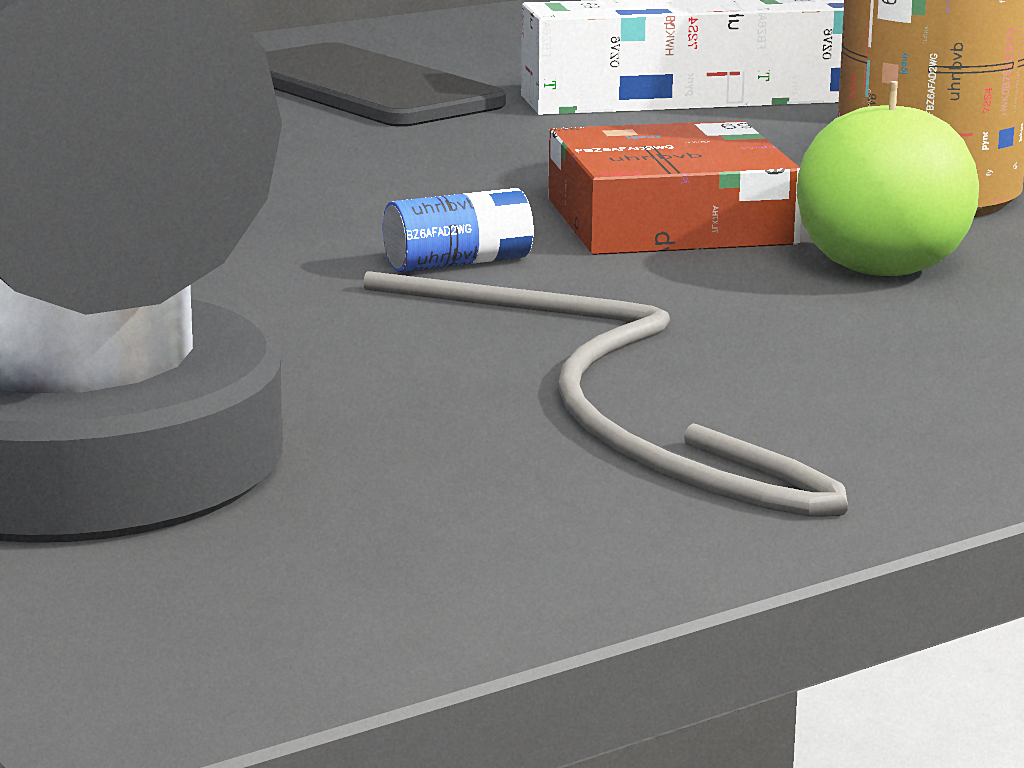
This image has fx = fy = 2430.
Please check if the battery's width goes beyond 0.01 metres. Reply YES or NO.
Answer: YES.
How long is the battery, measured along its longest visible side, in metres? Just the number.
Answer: 0.055
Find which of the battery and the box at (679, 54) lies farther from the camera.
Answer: box
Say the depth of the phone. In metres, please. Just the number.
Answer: 1.137
